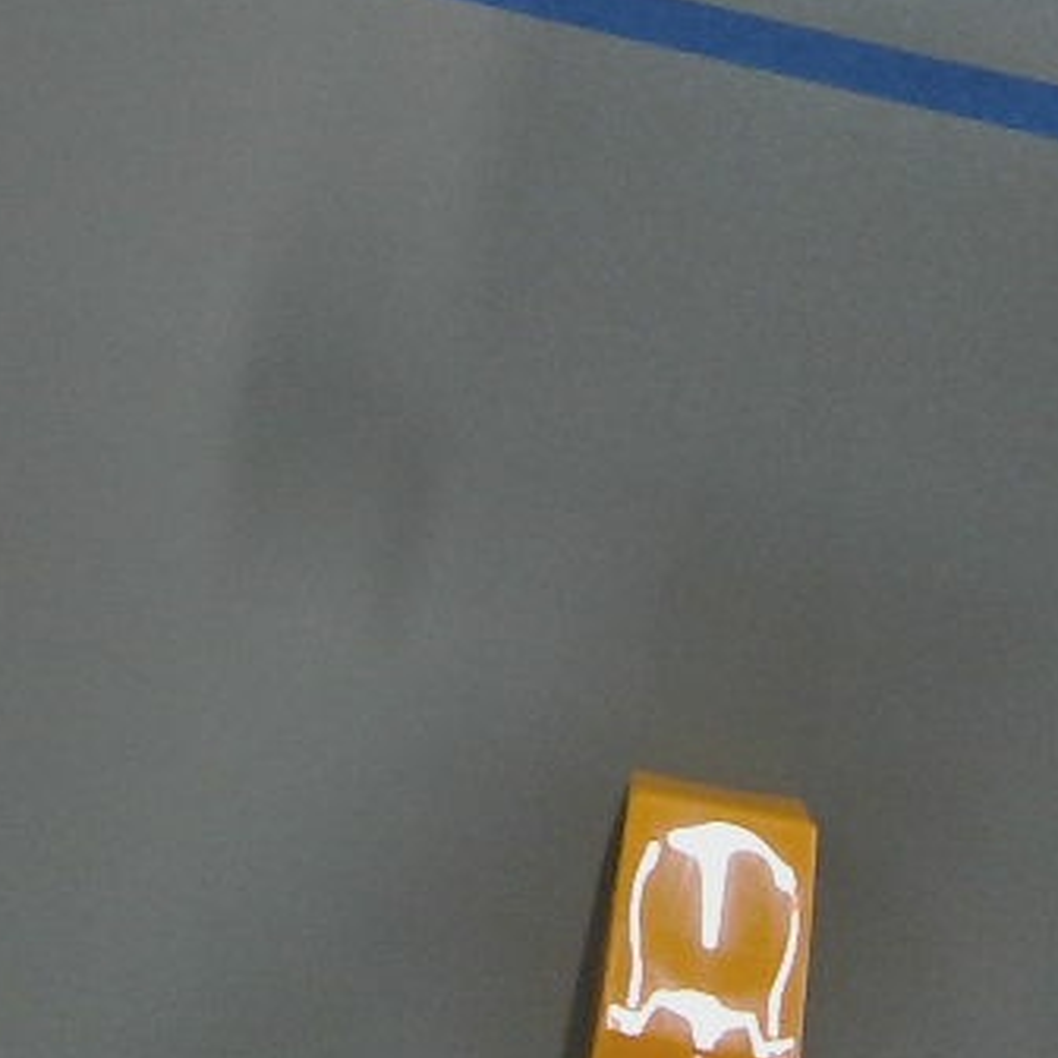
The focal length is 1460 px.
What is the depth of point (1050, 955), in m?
0.252
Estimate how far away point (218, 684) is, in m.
0.264
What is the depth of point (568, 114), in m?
0.273
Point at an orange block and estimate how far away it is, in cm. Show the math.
Position in the image: (713, 905)
Edge pixels: (607, 931), (807, 958)
Apparent size = √((807 − 607)² + (958 − 931)²) = 202 px
Real size ≈ 3.1 cm
Depth = focal length × real size ÷ apparent size = 1460 × 3.1 ÷ 202 = 22.4 cm
